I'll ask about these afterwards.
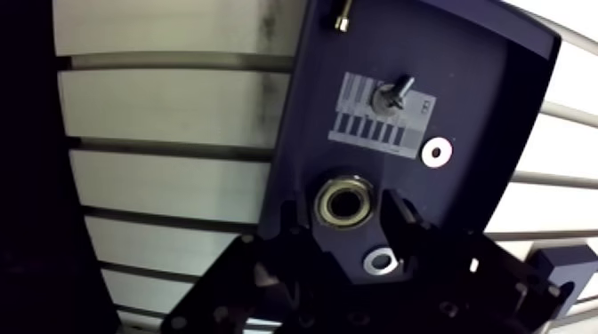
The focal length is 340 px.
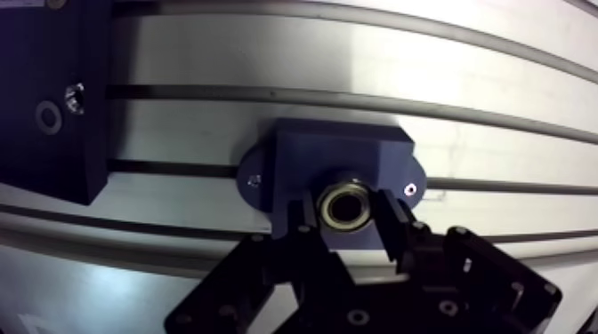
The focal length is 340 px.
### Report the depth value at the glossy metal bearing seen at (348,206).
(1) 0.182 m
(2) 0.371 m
1

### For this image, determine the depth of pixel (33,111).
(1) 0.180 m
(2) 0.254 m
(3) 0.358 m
1

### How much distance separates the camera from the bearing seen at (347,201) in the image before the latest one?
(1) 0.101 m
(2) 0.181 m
2

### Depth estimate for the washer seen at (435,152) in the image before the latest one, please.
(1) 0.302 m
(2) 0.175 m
2

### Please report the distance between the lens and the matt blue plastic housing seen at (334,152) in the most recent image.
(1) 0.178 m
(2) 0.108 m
1

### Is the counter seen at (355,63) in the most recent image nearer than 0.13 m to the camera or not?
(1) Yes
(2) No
2

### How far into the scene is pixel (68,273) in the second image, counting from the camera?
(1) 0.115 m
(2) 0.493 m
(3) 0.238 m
3

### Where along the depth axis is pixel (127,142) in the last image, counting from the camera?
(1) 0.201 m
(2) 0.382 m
1

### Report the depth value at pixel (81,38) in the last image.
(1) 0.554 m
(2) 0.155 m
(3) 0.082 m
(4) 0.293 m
2

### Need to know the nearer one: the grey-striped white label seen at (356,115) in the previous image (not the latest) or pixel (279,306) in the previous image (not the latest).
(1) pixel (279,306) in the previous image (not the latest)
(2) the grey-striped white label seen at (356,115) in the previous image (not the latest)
2

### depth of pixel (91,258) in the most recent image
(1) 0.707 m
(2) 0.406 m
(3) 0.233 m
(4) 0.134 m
3

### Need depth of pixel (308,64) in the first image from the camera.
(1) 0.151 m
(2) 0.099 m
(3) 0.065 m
1

